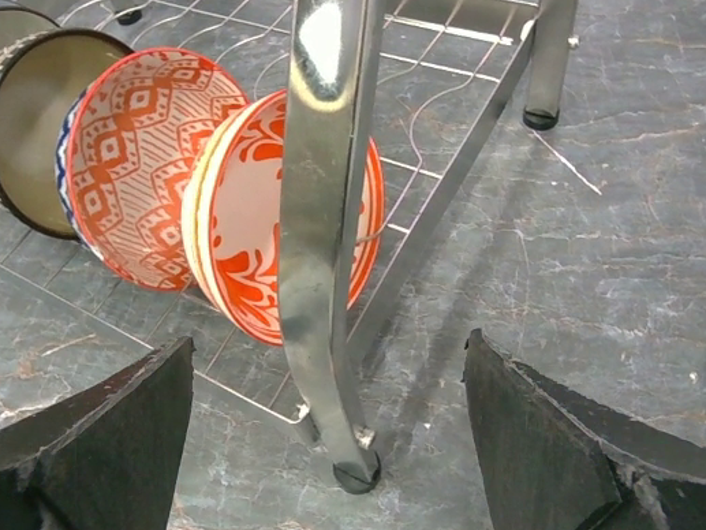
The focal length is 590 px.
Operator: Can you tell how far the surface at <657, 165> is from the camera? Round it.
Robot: ~37 cm.
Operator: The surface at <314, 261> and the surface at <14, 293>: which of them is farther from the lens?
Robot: The surface at <14, 293>.
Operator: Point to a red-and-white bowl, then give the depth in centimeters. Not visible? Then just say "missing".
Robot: <249, 212>, 24 cm
